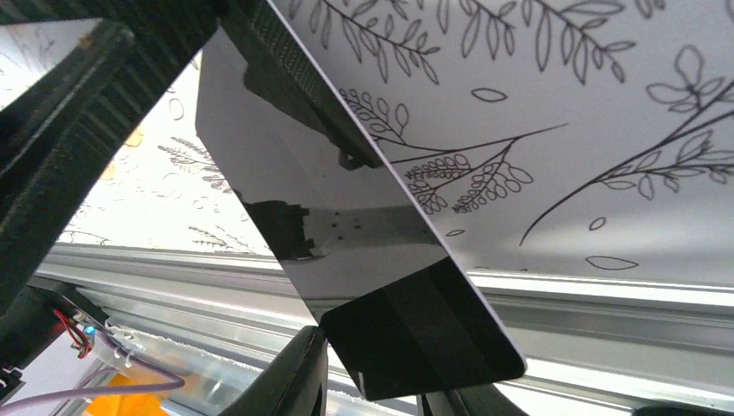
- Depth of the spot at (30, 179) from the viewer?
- approximately 64 mm
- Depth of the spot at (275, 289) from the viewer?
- approximately 176 mm
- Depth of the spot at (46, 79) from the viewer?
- approximately 71 mm
